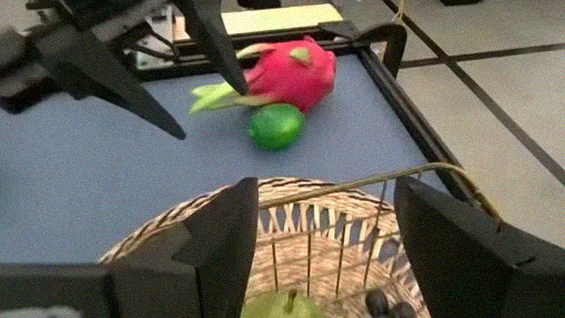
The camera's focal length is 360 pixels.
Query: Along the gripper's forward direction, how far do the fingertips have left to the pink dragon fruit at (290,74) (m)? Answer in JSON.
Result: {"result_m": 0.319}
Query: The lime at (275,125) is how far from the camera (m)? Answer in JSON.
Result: {"result_m": 0.401}
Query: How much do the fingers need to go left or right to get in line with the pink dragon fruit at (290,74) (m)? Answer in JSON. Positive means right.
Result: {"right_m": -0.013}
